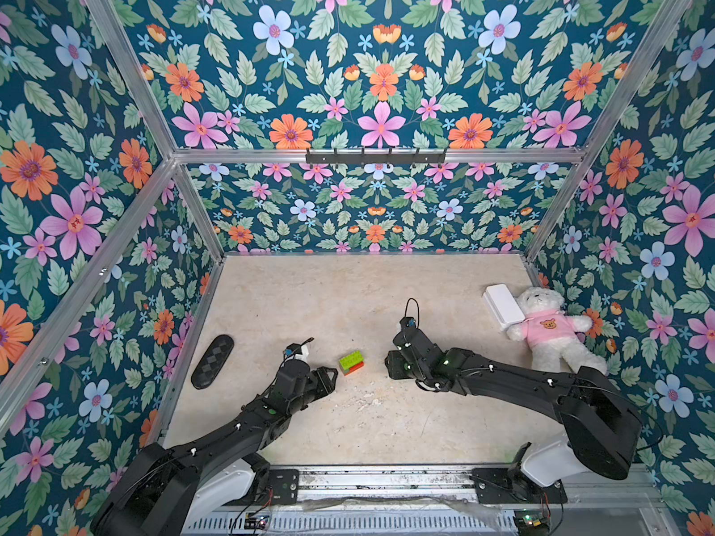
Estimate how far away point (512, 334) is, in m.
0.96
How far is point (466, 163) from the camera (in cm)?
98.6
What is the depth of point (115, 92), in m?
0.76
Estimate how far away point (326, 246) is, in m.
1.24
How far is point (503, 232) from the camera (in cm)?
119.2
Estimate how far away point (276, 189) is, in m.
1.05
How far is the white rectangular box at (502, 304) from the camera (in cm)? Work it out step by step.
Edge pixels: (491, 285), (513, 323)
Physical size: about 13.7 cm
Size in pixels = sqrt((513 - 491)^2 + (323 - 285)^2) = 44 px
Focal length: about 330 px
Depth = focal length * physical size / size in pixels = 330 * 13.7 / 44 = 102.8 cm
